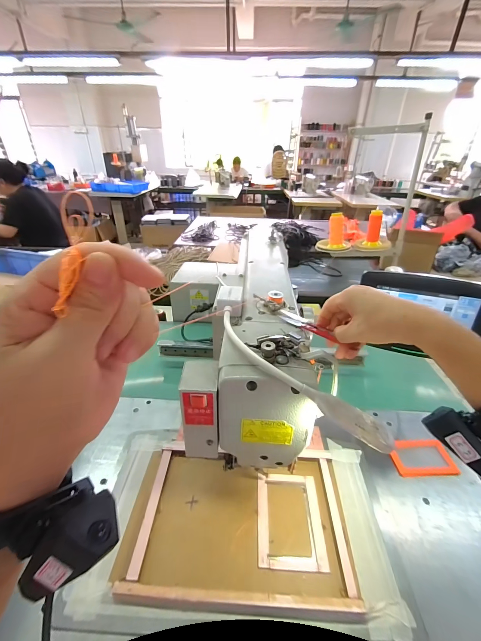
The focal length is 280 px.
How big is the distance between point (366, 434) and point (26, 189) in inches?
83.05

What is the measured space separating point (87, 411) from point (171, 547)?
347 mm

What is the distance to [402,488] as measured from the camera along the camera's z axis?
0.456m

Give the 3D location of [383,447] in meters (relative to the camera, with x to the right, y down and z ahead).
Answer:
(0.149, 0.133, 0.293)

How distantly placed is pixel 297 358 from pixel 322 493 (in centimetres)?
25.9

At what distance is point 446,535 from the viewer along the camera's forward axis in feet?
1.315

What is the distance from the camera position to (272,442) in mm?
334

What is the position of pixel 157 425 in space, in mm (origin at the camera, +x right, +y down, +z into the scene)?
(-161, 204, 547)

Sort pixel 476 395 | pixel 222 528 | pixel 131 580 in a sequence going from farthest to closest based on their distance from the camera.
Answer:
1. pixel 222 528
2. pixel 131 580
3. pixel 476 395

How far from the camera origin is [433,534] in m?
0.404

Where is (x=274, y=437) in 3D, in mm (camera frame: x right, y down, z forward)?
(40, 138, 330)

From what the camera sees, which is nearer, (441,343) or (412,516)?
(441,343)

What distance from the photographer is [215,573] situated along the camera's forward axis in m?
0.357

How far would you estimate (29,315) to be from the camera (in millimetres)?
131

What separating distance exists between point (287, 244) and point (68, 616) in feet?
4.952

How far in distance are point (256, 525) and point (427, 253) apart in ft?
4.446

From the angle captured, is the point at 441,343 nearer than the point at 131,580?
Yes

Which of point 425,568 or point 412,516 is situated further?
point 412,516

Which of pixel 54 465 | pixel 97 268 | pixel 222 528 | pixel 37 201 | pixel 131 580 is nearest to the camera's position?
pixel 97 268

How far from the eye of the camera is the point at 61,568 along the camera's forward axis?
0.150 meters

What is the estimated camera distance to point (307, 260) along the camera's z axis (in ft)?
4.721

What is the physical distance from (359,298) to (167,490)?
402mm

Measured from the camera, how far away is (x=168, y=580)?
346mm
